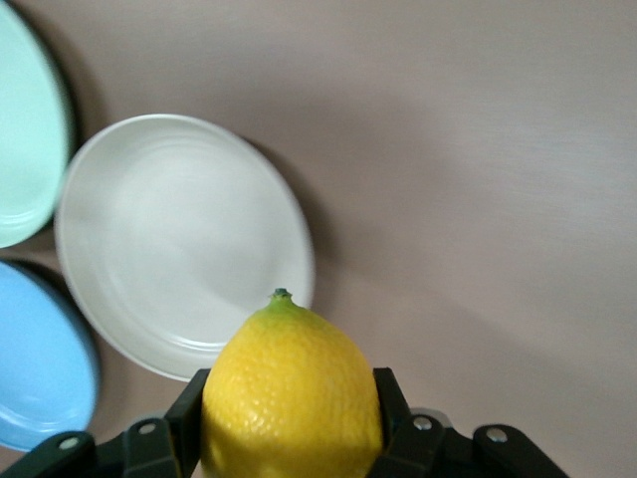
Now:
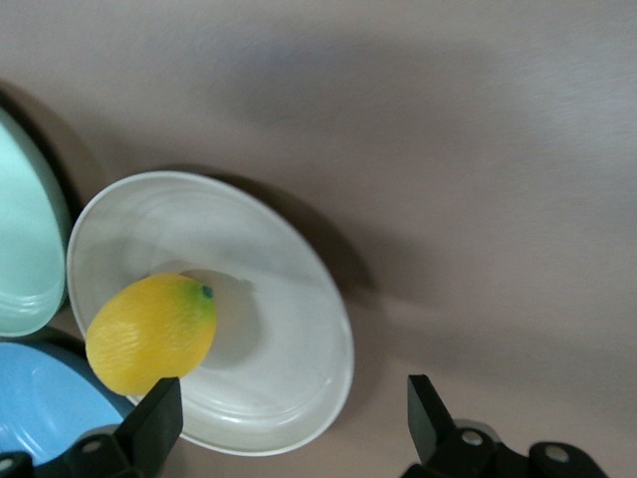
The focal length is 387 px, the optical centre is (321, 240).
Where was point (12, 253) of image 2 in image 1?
out of view
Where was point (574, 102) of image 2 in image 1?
[444, 118]
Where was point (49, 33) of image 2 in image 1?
out of view
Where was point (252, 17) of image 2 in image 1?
[232, 17]
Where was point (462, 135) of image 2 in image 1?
[371, 130]
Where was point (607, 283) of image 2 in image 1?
[457, 251]
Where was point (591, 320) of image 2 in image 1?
[446, 279]
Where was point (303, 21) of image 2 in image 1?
[270, 28]
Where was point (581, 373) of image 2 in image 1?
[437, 321]
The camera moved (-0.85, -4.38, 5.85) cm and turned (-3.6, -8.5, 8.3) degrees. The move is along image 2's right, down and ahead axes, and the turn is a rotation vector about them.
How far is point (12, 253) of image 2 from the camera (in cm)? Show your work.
In image 1: out of view, so can't triangulate
Depth ≈ 29.1 cm
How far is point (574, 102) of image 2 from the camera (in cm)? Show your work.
In image 1: (444, 118)
Lens distortion: small
Without the rotation = (444, 118) rotated by (3.6, 8.5, -8.3) degrees = (492, 60)
Parallax in x = 492 − 574 = -82 px
Pixels from centre = 492 − 321 = 171 px
Depth = (focal length × move right − pixels from centre × move ahead) / parallax = (387 × (-0.85) − 171 × 5.85) / (-82) = (-328.95 − 1000.35) / (-82) = -1329.3 / (-82) = 16.2 cm
